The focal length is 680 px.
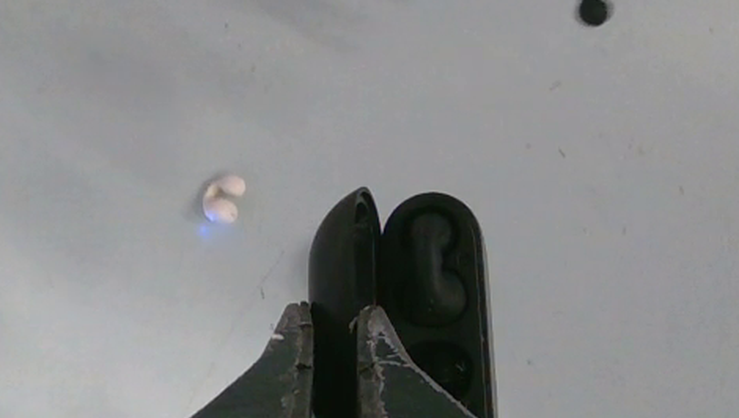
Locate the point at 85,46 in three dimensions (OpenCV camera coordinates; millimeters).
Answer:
(-171, -98, 405)

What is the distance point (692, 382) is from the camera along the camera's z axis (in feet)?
1.096

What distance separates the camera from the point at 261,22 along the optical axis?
15.51 inches

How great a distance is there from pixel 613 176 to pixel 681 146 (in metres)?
0.037

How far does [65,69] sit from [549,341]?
31.9 cm

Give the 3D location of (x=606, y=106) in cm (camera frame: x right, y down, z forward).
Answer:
(12.4, -5.4, 36.3)

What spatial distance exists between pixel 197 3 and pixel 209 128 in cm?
7.7

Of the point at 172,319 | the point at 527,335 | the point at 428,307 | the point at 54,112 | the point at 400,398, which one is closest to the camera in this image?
the point at 400,398

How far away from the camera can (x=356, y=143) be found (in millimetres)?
375

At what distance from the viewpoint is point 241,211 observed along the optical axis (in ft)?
1.232

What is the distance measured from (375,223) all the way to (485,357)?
0.040 meters

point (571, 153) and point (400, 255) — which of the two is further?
point (571, 153)

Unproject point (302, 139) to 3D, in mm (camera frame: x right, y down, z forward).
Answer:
(-38, -39, 379)

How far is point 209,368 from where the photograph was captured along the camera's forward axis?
36.2cm

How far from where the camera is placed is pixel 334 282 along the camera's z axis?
0.146m

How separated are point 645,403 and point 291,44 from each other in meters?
0.268

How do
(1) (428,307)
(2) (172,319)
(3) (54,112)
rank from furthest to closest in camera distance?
(3) (54,112)
(2) (172,319)
(1) (428,307)

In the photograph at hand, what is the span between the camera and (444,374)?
0.500ft

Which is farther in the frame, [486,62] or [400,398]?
[486,62]

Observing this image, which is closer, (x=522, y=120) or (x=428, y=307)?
(x=428, y=307)

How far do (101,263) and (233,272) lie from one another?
3.09 inches

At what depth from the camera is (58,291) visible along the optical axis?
0.380m

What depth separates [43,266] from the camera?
38.4 cm
